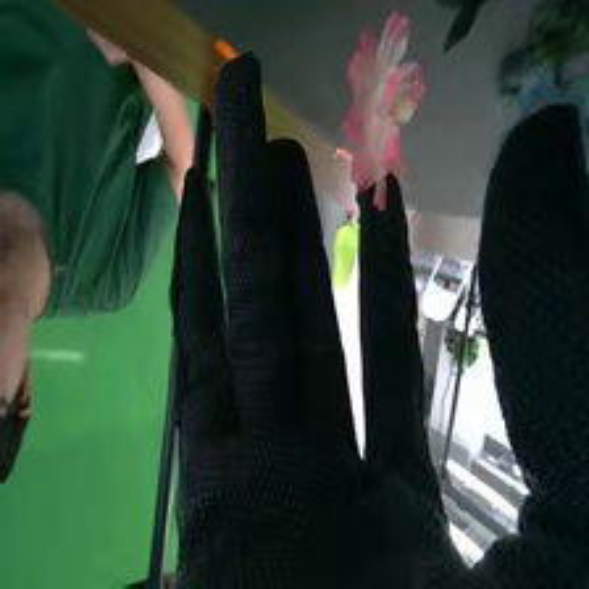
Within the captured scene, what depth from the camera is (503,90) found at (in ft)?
0.49

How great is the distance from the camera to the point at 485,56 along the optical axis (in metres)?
0.14

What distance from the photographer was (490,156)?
0.682ft

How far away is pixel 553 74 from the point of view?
0.13 metres
